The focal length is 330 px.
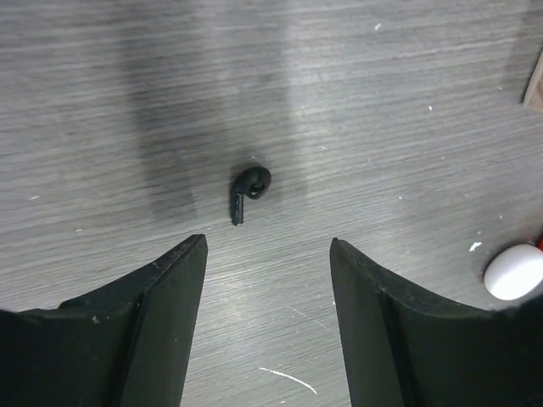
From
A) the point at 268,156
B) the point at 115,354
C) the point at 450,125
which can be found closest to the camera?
the point at 115,354

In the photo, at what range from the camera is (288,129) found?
15.2 centimetres

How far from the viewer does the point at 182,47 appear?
0.402 ft

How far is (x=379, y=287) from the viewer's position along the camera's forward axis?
0.09 m

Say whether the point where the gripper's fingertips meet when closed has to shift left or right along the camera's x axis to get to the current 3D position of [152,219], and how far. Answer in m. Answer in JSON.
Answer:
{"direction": "left", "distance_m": 0.053}

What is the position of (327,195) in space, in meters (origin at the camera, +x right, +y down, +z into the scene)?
(0.030, -0.005, 0.179)

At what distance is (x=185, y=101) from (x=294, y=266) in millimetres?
113

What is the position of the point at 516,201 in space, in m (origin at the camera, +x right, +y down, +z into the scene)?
(0.173, -0.003, 0.233)

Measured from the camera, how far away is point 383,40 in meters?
0.14

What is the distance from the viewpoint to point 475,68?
6.54 inches

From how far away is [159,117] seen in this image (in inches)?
5.22

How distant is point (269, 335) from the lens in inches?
8.86

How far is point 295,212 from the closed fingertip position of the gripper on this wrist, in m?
0.04

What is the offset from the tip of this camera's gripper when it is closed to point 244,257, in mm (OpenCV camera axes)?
(-13, 12, 34)

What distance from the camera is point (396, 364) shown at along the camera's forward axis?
0.230 feet

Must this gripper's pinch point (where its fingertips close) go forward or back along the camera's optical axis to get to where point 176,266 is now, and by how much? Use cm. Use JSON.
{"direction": "back", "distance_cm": 4.5}

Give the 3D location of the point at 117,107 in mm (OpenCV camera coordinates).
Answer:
(-59, -37, 126)

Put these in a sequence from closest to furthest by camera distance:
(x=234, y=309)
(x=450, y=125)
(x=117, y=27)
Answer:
(x=117, y=27), (x=450, y=125), (x=234, y=309)

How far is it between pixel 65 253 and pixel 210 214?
0.07 meters

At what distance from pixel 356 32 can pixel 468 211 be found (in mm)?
149

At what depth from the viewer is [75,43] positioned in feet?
0.37

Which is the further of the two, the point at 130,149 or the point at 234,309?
the point at 234,309

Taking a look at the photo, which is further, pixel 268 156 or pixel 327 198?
pixel 327 198

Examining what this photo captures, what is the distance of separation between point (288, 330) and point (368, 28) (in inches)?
7.32

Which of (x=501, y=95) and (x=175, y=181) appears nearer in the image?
(x=175, y=181)

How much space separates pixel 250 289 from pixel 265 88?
0.377ft

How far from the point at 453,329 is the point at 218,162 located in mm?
119
